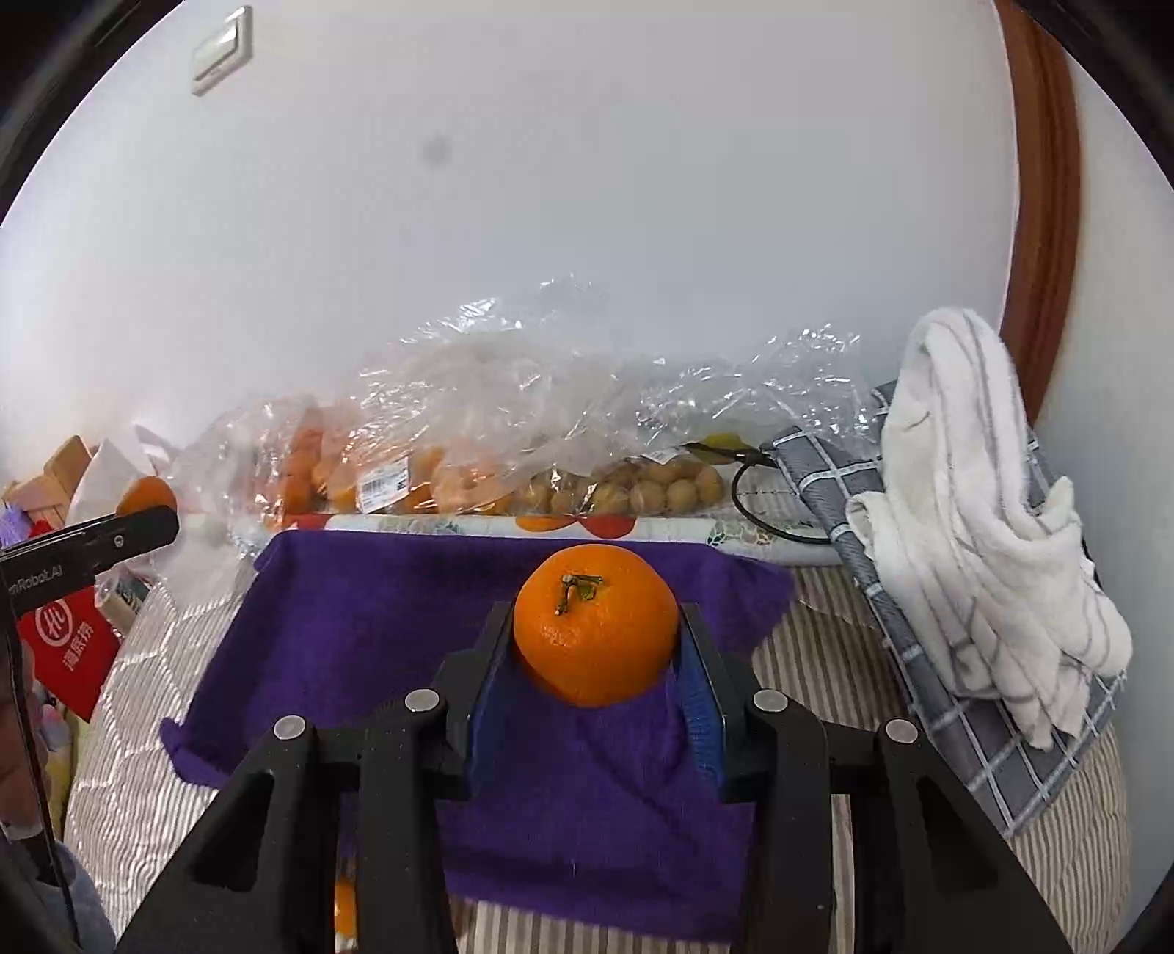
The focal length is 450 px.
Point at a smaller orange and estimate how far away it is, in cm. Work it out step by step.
Pixel: (593, 614)
Endpoints: (513, 625), (677, 625)
Size in the image = 677 − 513 = 164 px
True size ≈ 3.9 cm
Distance = focal length × true size ÷ size in the image = 450 × 3.9 ÷ 164 = 10.7 cm
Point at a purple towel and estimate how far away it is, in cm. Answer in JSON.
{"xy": [593, 820], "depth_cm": 17.9}
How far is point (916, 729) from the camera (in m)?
0.06
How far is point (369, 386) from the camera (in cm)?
36.3
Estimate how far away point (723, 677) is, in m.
0.08
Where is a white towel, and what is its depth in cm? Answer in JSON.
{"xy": [980, 541], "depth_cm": 17.3}
